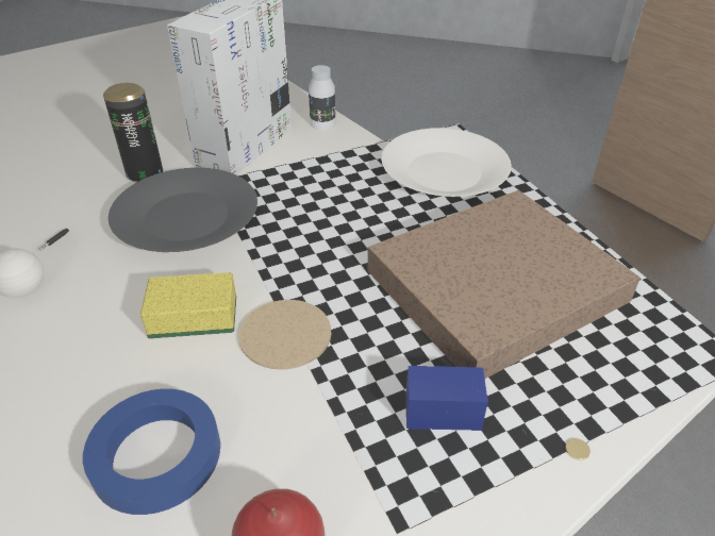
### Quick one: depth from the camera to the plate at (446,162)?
I'd say 37.6 in.

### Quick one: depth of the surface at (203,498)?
I'd say 21.4 in.

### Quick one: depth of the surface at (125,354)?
I'd say 26.3 in.

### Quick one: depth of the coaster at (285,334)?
I'd say 26.9 in.

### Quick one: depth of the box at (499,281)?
I'd say 27.4 in.

